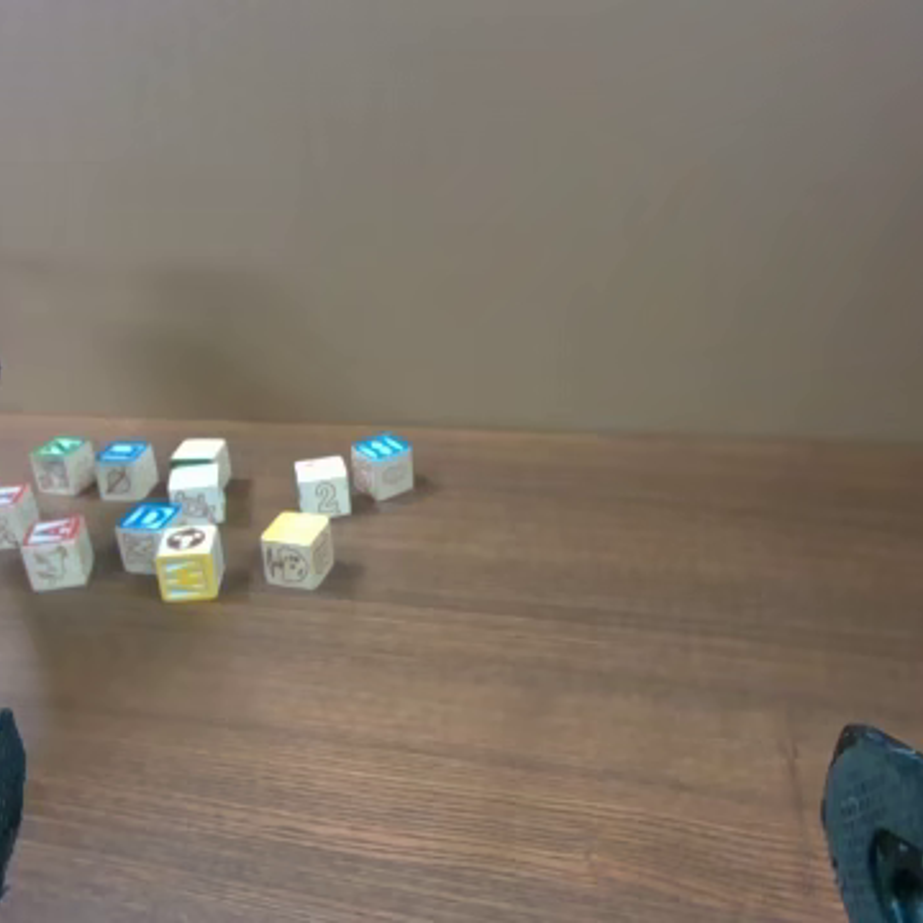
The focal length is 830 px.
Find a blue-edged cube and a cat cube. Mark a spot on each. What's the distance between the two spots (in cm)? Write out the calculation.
Blue-edged cube: pixel (139, 526), depth ~ 46.9 cm
Cat cube: pixel (298, 555), depth ~ 44.8 cm
Offset across the image ~ 9.4 cm
Depth offset = 46.9 - 44.8 = 2.1 cm
Straight-line distance = sqrt(offset across the image**2 + depth offset**2) = sqrt(9.4**2 + 2.1**2) = 9.6 cm
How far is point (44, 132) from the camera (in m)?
0.608
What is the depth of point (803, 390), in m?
0.585
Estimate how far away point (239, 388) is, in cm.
67.5
